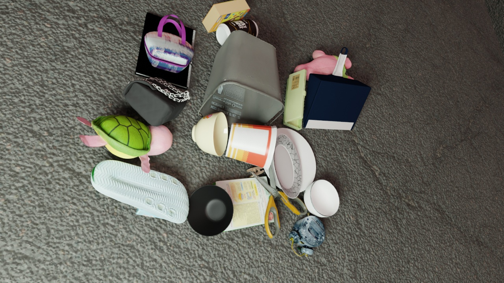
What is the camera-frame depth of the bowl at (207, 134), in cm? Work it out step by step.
Edges: (218, 112), (218, 156)
Physical size parallel to the image plane ≈ 11.9 cm
Size in the image = 156 - 112 = 44 px
Focal length ≈ 360 px
Depth = focal length * physical size / size in the image = 360 * 11.9 / 44 = 97.4 cm
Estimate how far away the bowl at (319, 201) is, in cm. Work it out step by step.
Edges: (321, 179), (321, 217)
Physical size parallel to the image plane ≈ 11.6 cm
Size in the image = 217 - 179 = 38 px
Depth = focal length * physical size / size in the image = 360 * 11.6 / 38 = 109.9 cm
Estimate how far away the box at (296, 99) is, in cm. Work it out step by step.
Edges: (298, 71), (292, 128)
Physical size parallel to the image plane ≈ 19.3 cm
Size in the image = sqrt((298 - 292)^2 + (128 - 71)^2) = 57 px
Depth = focal length * physical size / size in the image = 360 * 19.3 / 57 = 121.9 cm
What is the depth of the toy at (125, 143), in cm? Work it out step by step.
Edges: (77, 116), (160, 154)
Physical size parallel to the image plane ≈ 20.8 cm
Size in the image = sqrt((160 - 77)^2 + (154 - 116)^2) = 91 px
Depth = focal length * physical size / size in the image = 360 * 20.8 / 91 = 82.3 cm
